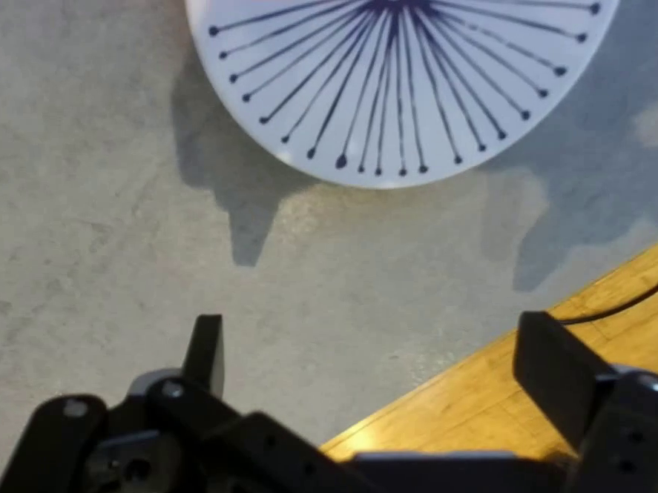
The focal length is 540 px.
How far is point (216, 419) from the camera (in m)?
0.10
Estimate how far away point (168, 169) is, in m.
0.17
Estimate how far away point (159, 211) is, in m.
0.18
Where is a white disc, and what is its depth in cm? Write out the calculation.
Pixel: (383, 90)
Edges: (217, 94), (565, 94)
Size in pixels = 565 - 217 = 348 px
Real size ≈ 9.0 cm
Distance from the camera = focal length · real size / size in pixels = 540 · 9.0 / 348 = 14.0 cm
